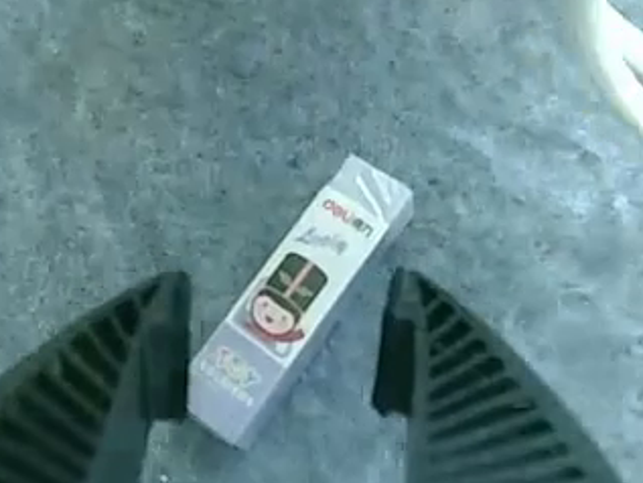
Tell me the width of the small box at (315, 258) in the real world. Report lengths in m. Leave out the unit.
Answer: 0.017
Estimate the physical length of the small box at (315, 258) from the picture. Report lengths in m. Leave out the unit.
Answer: 0.060
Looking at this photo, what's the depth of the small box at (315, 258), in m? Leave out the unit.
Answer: 0.178
